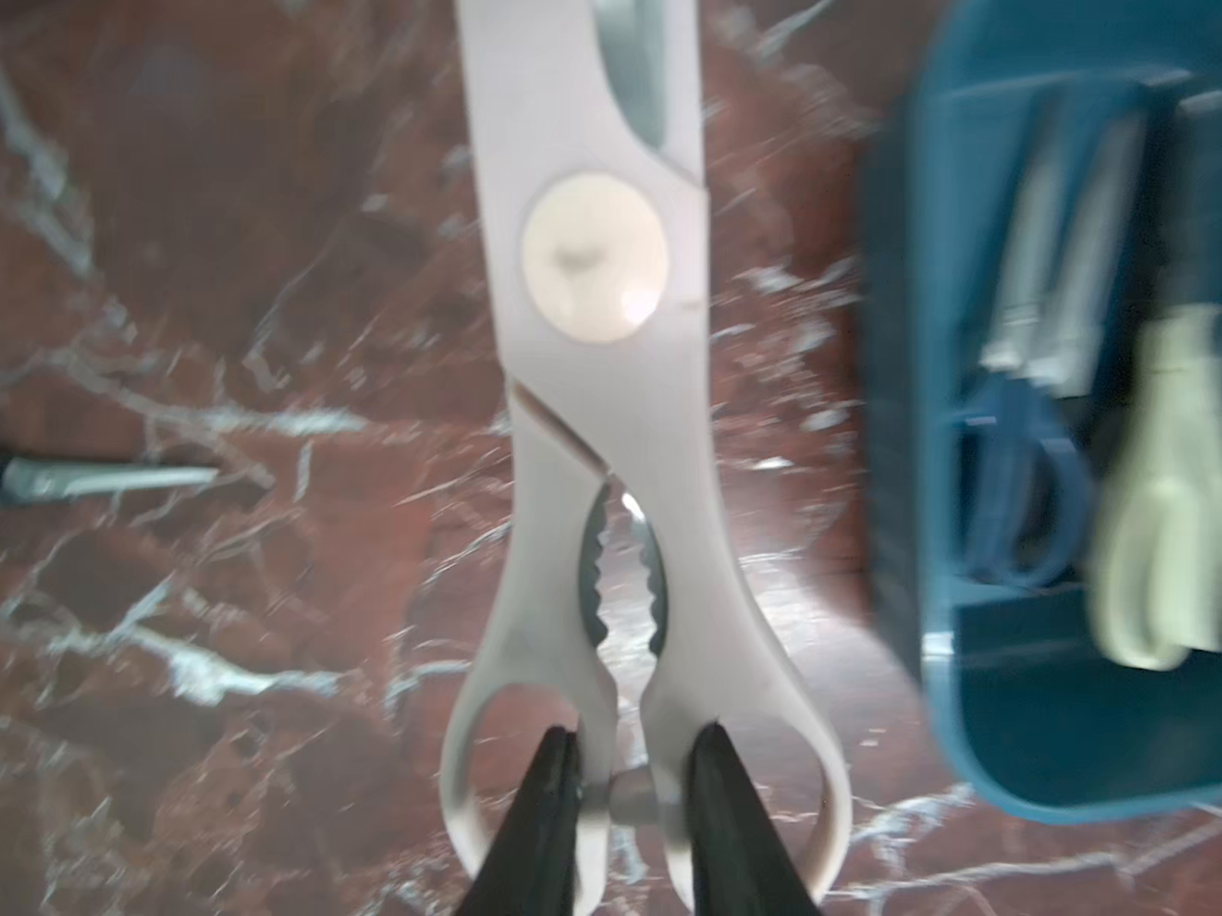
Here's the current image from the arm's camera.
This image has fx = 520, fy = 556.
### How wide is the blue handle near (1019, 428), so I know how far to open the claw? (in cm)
4.3

